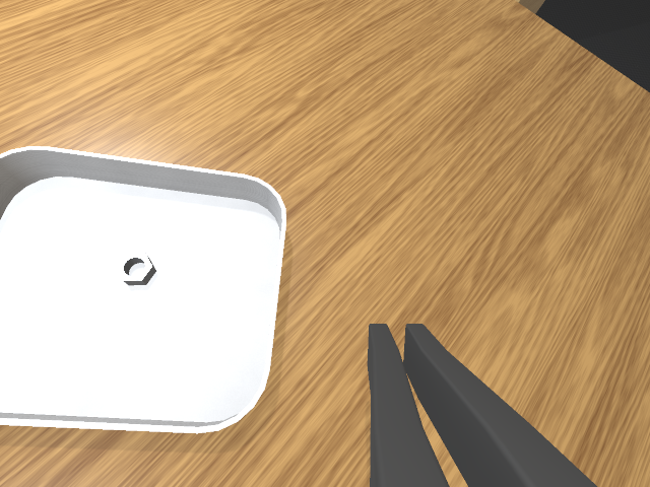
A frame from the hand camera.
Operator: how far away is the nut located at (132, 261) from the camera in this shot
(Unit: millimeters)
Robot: It's roughly 231 millimeters from the lens.
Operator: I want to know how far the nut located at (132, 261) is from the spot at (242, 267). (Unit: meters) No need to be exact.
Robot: approx 0.07 meters
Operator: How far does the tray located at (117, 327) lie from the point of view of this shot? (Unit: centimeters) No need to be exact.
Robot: Around 22 centimeters.
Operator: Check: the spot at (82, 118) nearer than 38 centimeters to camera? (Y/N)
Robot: Y
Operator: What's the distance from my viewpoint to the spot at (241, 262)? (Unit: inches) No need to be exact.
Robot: Its depth is about 10 inches.
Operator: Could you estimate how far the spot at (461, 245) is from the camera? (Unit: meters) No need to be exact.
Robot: Around 0.29 meters.
